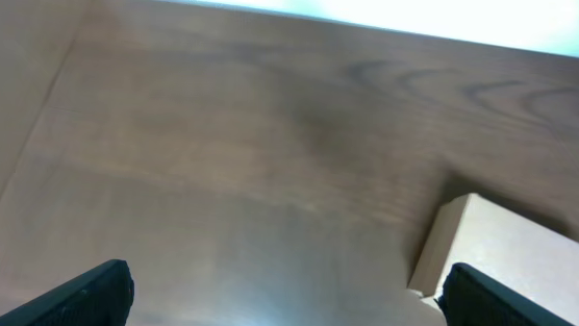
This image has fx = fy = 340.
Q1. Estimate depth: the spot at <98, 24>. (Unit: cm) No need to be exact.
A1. 64 cm

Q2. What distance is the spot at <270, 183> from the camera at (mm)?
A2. 535 mm

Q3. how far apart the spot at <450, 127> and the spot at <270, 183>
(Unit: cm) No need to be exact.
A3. 31 cm

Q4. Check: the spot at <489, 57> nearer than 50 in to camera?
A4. yep

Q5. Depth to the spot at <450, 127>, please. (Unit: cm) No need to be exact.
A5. 55 cm

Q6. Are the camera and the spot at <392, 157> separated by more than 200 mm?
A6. yep

